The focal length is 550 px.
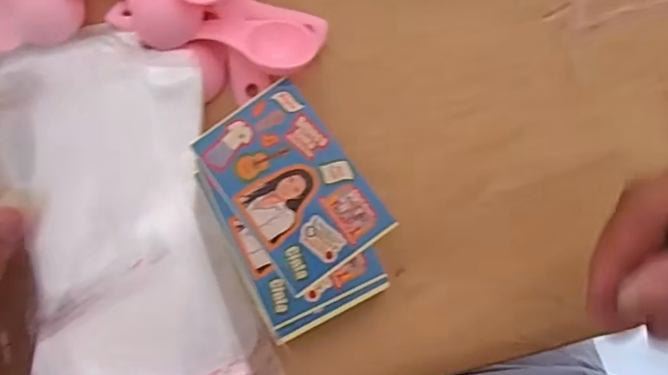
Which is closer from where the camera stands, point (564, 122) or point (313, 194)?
point (313, 194)

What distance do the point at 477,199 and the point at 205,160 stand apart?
0.460 ft

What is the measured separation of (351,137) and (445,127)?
5.0cm

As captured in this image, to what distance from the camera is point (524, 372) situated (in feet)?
1.43

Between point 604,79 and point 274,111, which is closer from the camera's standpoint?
point 274,111

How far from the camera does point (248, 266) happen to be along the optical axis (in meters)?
0.26

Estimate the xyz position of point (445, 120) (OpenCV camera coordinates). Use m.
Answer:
(0.058, -0.036, 0.298)

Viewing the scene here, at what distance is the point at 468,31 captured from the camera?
0.30 metres

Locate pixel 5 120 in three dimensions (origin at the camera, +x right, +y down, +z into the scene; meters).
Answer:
(-0.168, -0.034, 0.271)

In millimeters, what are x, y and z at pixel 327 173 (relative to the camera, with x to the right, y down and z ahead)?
(-4, -7, 266)

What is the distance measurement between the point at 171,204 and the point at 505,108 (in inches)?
7.04

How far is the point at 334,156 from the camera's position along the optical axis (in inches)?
10.56

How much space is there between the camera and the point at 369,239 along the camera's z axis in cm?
26.4

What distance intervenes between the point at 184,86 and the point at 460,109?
14.4 cm

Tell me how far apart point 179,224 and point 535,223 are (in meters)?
0.18

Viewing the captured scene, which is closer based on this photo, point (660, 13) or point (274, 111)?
point (274, 111)

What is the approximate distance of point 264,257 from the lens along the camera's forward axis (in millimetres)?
261

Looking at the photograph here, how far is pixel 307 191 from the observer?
0.871 ft

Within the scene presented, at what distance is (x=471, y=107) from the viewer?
297mm

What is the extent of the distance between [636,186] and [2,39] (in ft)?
0.98

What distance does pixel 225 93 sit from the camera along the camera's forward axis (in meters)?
0.29
